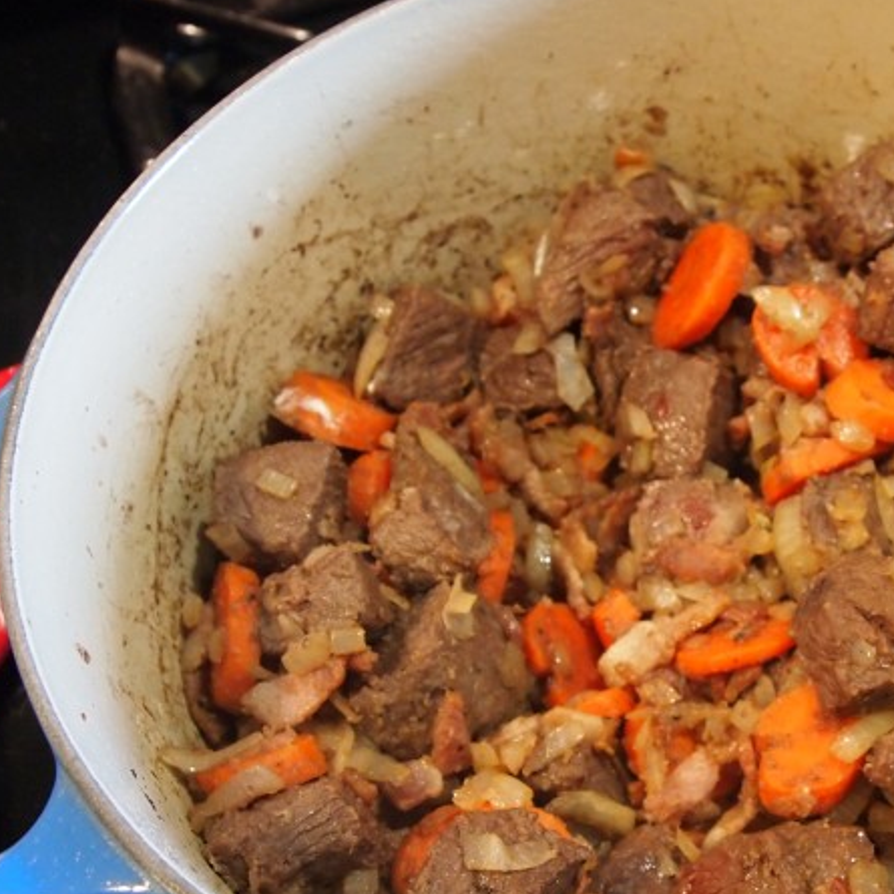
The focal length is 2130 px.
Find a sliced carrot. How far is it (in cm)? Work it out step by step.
Position in the image: (234, 633)
Endpoints: (230, 710), (238, 563)
Size in pixels = √((238 − 230)² + (710 − 563)²) = 147 px
Physical size ≈ 3.2 cm
Distance = focal length × physical size ÷ size in pixels = 2130 × 3.2 ÷ 147 = 46.4 cm
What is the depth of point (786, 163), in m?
0.519
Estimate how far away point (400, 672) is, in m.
0.447
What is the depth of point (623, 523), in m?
0.482
